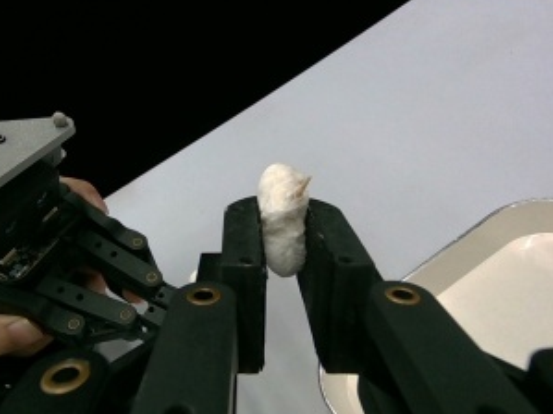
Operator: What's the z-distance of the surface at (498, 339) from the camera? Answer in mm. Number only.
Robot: 182
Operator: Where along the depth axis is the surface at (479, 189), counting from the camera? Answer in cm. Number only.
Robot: 25.0
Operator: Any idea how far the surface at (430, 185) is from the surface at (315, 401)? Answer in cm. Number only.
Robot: 15.4
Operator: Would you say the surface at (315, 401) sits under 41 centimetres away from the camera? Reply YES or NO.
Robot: YES
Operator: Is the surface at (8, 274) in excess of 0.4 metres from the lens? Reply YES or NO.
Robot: NO
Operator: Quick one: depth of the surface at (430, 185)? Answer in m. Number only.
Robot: 0.269
